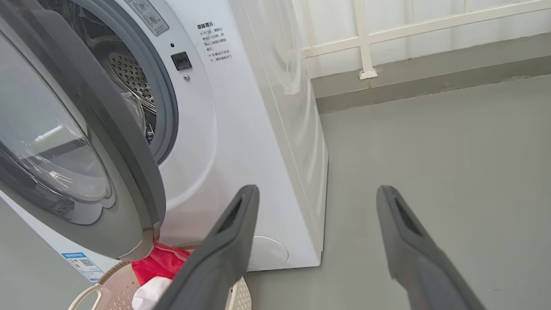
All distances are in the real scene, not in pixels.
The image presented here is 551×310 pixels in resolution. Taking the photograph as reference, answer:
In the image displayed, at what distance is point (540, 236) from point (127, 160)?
664 mm

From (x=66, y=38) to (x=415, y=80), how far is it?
107.1 centimetres

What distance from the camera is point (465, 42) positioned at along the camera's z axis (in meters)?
1.142

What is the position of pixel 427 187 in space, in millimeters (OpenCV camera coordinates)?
(363, 79, 683)

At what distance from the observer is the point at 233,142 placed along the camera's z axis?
44.8 cm

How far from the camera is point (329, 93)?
1137 mm

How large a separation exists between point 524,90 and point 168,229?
111.2 centimetres

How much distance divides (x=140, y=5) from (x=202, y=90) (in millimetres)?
125

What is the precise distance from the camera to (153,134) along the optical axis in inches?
19.44

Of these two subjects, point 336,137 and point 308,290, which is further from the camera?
point 336,137

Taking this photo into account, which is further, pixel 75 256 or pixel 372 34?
pixel 372 34

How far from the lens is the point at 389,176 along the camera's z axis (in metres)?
0.756

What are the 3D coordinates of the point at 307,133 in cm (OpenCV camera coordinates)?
(7.1, -4.8, 64.8)

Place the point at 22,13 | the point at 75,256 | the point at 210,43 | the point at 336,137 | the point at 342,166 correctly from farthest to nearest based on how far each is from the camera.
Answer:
the point at 336,137, the point at 342,166, the point at 75,256, the point at 210,43, the point at 22,13

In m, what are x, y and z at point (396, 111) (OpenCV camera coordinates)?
(0.431, -0.155, 1.019)

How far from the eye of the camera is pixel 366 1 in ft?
3.599

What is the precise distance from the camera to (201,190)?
1.685 feet

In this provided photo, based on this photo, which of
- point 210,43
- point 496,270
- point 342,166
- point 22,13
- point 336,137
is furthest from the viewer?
point 336,137

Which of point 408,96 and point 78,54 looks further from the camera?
point 408,96

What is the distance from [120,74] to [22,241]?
3.164 feet

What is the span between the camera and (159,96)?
1.454ft

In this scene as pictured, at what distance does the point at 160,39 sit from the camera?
0.398 m

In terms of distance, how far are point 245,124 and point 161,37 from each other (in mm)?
155
